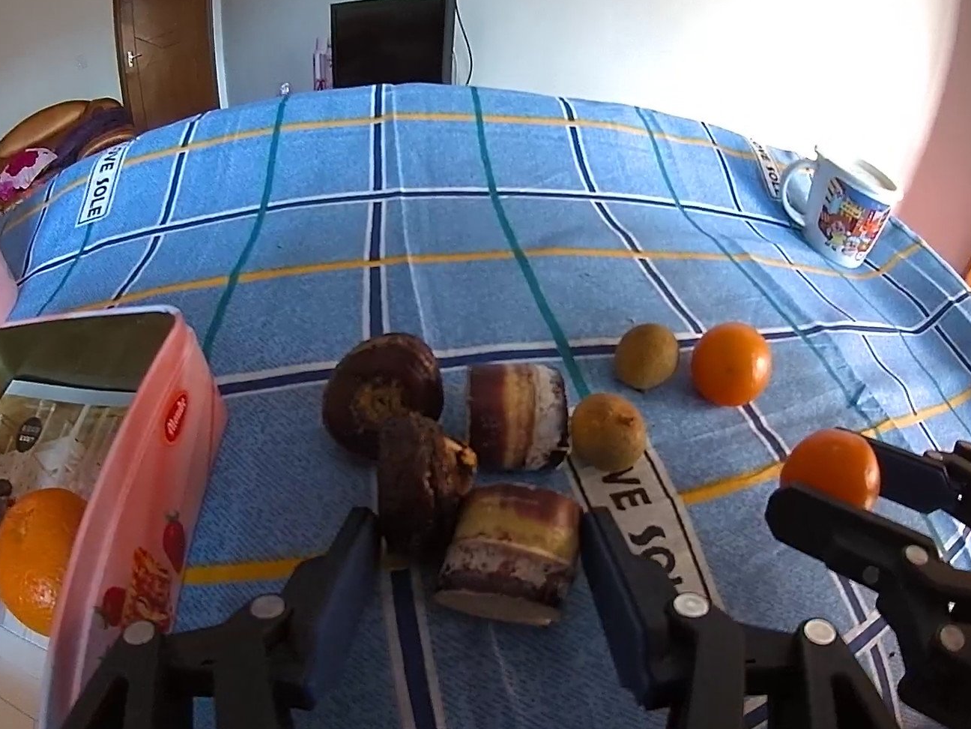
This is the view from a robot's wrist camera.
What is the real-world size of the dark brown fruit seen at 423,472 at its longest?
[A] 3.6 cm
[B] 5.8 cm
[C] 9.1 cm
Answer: [A]
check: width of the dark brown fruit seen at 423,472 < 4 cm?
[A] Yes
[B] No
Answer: [A]
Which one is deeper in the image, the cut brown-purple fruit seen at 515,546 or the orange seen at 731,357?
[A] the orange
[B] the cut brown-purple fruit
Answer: [A]
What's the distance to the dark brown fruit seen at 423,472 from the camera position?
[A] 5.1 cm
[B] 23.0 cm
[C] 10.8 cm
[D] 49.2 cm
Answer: [C]
